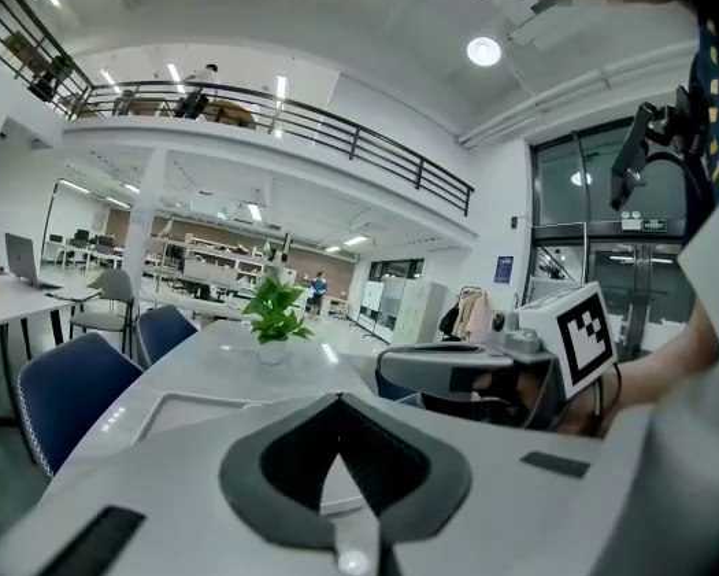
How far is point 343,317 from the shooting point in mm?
6640

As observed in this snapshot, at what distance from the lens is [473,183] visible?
401.1cm

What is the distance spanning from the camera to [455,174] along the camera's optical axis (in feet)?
12.796

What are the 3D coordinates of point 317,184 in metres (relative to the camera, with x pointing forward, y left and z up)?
(2.675, 0.569, 1.451)

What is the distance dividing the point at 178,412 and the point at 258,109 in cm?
395.0

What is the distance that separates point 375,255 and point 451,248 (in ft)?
8.319

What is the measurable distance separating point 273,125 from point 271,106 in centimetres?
48.2

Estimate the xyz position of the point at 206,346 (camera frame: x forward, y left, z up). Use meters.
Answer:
(0.638, 0.573, -0.220)

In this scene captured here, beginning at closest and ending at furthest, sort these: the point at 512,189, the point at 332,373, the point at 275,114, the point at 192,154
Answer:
1. the point at 332,373
2. the point at 192,154
3. the point at 275,114
4. the point at 512,189

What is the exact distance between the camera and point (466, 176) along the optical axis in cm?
402.0

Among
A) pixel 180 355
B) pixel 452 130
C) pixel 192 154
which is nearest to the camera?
pixel 180 355

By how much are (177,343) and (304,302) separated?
5.141 m

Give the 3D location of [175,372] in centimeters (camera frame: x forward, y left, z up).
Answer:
(42.3, 50.9, -23.7)

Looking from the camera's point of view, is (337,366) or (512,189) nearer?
(337,366)

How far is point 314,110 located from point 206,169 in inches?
85.95

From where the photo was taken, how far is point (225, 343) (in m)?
0.717

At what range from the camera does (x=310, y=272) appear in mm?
6333

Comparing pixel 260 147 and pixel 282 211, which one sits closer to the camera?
pixel 260 147

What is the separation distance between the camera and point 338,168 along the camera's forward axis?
8.640 ft

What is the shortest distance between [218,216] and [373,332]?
16.596ft

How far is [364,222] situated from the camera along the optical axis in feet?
14.410

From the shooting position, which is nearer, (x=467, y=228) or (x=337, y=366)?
(x=337, y=366)

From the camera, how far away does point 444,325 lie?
11.316 feet
